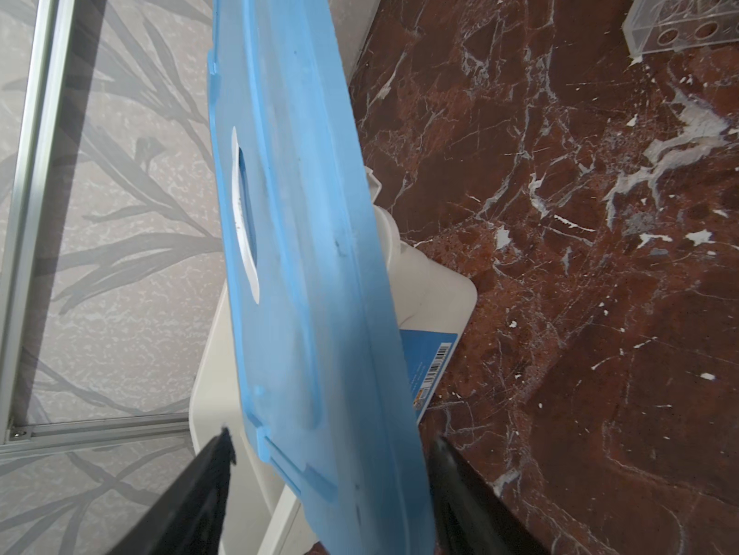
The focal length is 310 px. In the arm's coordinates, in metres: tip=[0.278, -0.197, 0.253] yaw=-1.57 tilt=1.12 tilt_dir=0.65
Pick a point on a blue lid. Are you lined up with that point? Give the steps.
Blue lid: at (325, 284)
Going straight down, the gripper lands at: (570, 414)
Offset right in the picture ≈ 0.016 m, ignoring height (the point only appears left of the landing spot because of the viewpoint)
Offset up in the picture ≈ 0.045 m
Picture right, in the arm's axes = (cos(yaw), sin(yaw)) = (cos(-1.57), sin(-1.57)) = (0.001, -1.000)
Picture up, in the arm's axes = (-sin(yaw), cos(yaw)) = (1.000, 0.001)
Move = offset right × picture right + offset up × picture up = 0.016 × (0.001, -1.000) + 0.045 × (1.000, 0.001) = (0.045, -0.016) m
Goal = tip + move = (0.278, -0.197) + (0.045, -0.016) = (0.323, -0.213) m
Distance to move = √(0.045² + (-0.016)²) = 0.048 m
Lined up (within 0.02 m)? 0.048 ≥ 0.02, so no
